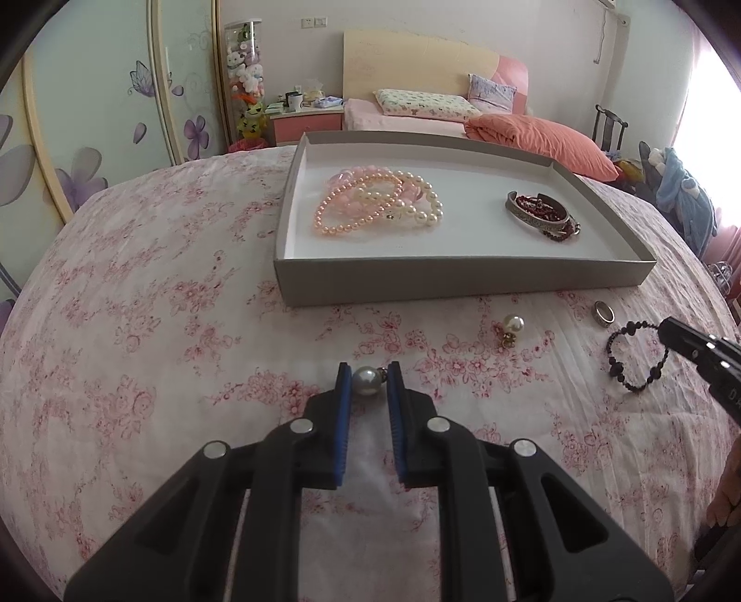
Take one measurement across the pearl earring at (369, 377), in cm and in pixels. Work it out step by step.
Actual size ≈ 1.3 cm
Edges: (369, 366), (369, 396)
Size in pixels = 396 − 366 = 30 px
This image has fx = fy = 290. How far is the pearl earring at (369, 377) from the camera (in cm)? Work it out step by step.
Depth = focal length × actual size / size in pixels = 290 × 1.3 / 30 = 12.6 cm
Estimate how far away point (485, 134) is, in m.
1.166
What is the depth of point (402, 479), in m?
0.062
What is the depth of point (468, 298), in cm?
16.7
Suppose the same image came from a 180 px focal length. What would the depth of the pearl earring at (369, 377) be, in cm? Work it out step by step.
Depth = focal length × actual size / size in pixels = 180 × 1.3 / 30 = 7.8 cm
